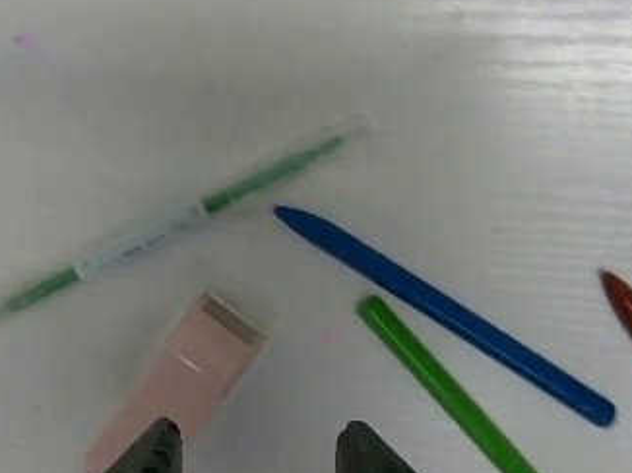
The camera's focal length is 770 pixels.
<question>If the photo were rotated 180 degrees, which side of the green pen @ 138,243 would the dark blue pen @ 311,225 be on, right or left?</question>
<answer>Left.</answer>
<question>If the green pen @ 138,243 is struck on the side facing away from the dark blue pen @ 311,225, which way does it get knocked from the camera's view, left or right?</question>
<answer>Right.</answer>
